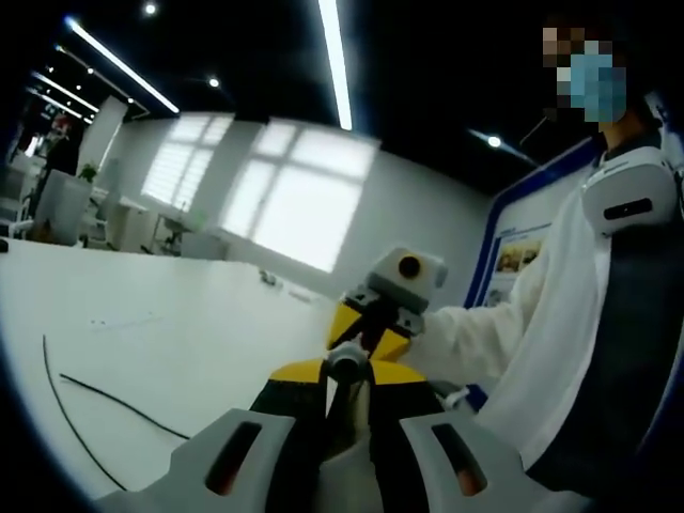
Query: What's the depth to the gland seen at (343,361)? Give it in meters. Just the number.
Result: 0.10
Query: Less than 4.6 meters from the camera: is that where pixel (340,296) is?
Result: Yes.
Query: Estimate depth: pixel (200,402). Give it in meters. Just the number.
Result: 0.32
